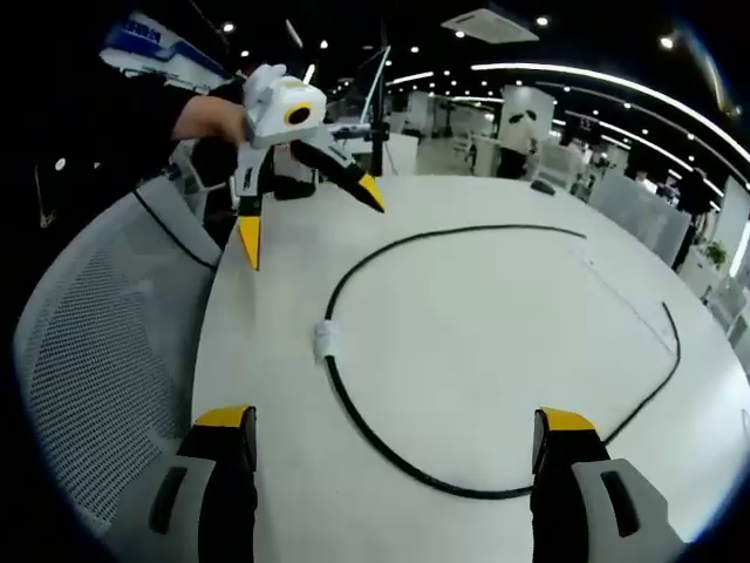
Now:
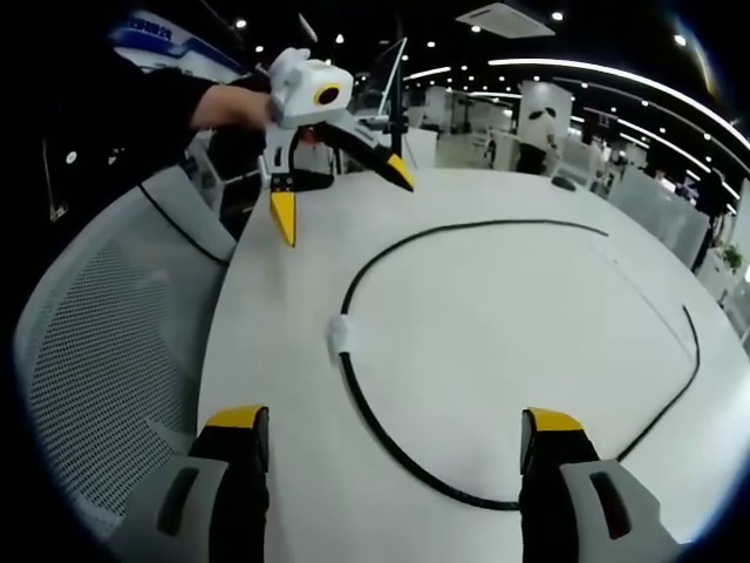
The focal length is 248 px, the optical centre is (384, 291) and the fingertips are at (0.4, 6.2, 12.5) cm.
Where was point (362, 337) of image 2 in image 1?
[346, 340]
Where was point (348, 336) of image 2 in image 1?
[332, 340]
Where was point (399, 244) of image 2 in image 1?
[379, 252]
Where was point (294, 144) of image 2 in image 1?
[268, 162]
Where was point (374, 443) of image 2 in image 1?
[362, 442]
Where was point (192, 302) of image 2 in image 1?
[183, 307]
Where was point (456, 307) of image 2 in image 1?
[434, 312]
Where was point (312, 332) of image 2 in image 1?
[296, 338]
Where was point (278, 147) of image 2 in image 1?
[248, 168]
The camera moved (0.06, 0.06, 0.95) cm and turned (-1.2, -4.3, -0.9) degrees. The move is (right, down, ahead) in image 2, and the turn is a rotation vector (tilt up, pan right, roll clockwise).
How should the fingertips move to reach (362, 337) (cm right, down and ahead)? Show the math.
In image 1: (346, 340)
Lens distortion: small
With the camera's turn undone = (346, 340) rotated by (1.2, 4.3, 0.9) degrees = (364, 334)
Shift in y = 334 - 337 = -3 px, too small to triangulate
Estimated depth ≈ 19.8 cm
Right of the camera = (x - centre x) × depth / focal length = (362 - 384) × 19.8 / 248 = -1.8 cm
Down from the camera = (y - centre y) × depth / focal length = (337 - 291) × 19.8 / 248 = 3.7 cm
Offset = (right, down, depth) - fingertips = (-1.8, 3.7, 19.8) - (0.4, 6.2, 12.5) = (-2.2, -2.5, 7.3) cm
Between the fingers? no
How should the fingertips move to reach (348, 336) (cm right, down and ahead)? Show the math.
In image 1: (332, 340)
Lens distortion: small
With the camera's turn undone = (332, 340) rotated by (1.2, 4.3, 0.9) degrees = (351, 333)
Shift in x = 351 - 348 = 3 px, too small to triangulate
Estimated depth ≈ 19.0 cm
Right of the camera = (x - centre x) × depth / focal length = (348 - 384) × 19.0 / 248 = -2.8 cm
Down from the camera = (y - centre y) × depth / focal length = (336 - 291) × 19.0 / 248 = 3.4 cm
Offset = (right, down, depth) - fingertips = (-2.8, 3.4, 19.0) - (0.4, 6.2, 12.5) = (-3.2, -2.8, 6.5) cm
Between the fingers? no
